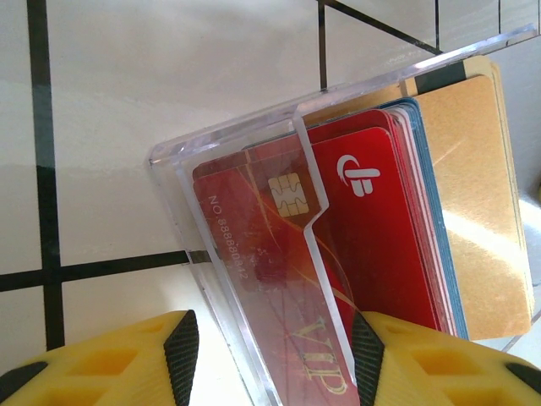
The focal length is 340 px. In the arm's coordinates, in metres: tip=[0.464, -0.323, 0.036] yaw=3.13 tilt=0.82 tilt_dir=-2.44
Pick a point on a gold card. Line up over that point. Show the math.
Gold card: at (473, 229)
Going straight down, the gripper lands at: (269, 324)
Error right in the picture ≈ 0.051 m
Error up in the picture ≈ 0.027 m
Picture right, in the arm's axes = (cos(yaw), sin(yaw)) = (cos(3.13), sin(3.13)) = (-1.000, 0.012)
Picture up, in the arm's axes = (-sin(yaw), cos(yaw)) = (-0.012, -1.000)
Move = error right * picture right + error up * picture up = 0.051 * (-1.000, 0.012) + 0.027 * (-0.012, -1.000) = (-0.051, -0.026) m
New position = tip + move = (0.464, -0.323) + (-0.051, -0.026) = (0.413, -0.349) m
Distance to move = sqrt((-0.051)^2 + (-0.026)^2) = 0.057 m
Lined up to begin with (within 0.02 m)? 0.057 >= 0.02, so no
